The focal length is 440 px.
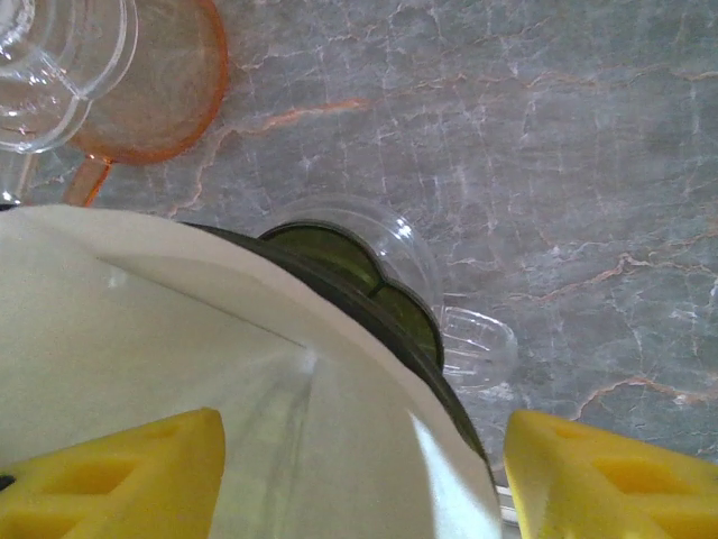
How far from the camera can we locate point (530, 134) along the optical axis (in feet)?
0.709

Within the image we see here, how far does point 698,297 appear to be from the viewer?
0.725 ft

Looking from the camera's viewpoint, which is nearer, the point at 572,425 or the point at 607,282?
the point at 572,425

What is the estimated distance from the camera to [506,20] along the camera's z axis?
208 millimetres

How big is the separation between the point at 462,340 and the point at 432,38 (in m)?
0.155

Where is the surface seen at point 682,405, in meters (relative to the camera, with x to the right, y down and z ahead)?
(0.170, 0.075, 0.231)

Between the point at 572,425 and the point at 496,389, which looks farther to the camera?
the point at 496,389

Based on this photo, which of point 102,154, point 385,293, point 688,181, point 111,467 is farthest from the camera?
point 102,154

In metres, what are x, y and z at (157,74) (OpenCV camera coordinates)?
(-0.109, -0.101, 0.230)

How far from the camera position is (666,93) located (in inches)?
8.12

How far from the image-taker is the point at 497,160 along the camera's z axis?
0.220m

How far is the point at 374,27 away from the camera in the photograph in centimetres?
21.5

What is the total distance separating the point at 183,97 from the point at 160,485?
215 millimetres

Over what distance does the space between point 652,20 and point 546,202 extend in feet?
0.307

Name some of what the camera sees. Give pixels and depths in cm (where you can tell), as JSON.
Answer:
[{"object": "white paper coffee filter", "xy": [226, 372]}, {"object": "orange cup", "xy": [147, 79], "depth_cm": 23.1}]

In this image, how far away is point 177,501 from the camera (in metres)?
0.072

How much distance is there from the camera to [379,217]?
231mm
